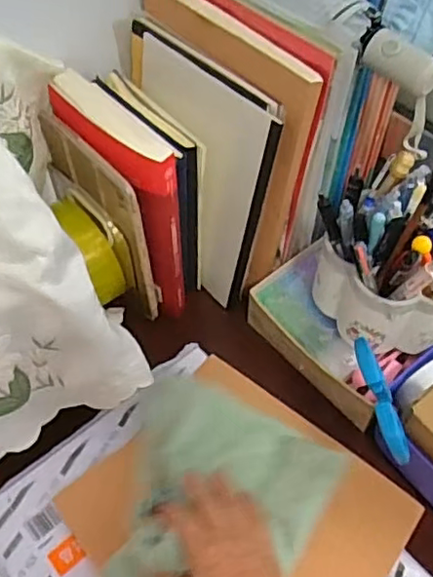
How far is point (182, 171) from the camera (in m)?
0.640
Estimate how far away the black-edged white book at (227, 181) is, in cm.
63.8
